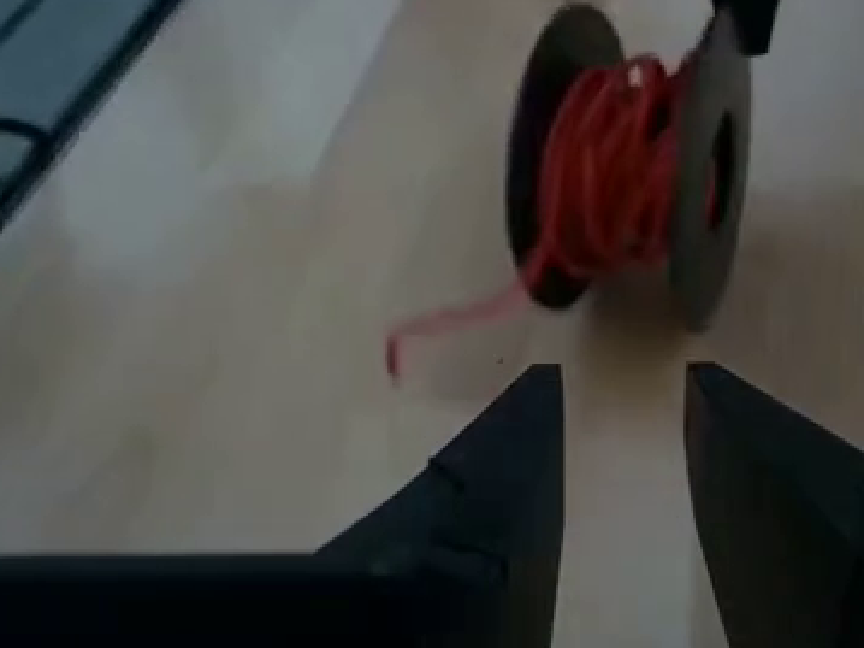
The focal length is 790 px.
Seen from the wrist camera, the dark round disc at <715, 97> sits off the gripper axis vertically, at 3.2 cm up.
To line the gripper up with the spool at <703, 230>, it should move 2.1 cm to the right and 0.5 cm up.
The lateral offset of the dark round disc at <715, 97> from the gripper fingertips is 2.2 cm to the right.
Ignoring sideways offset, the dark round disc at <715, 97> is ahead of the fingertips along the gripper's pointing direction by 6.0 cm.
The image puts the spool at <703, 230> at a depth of 16.2 cm.
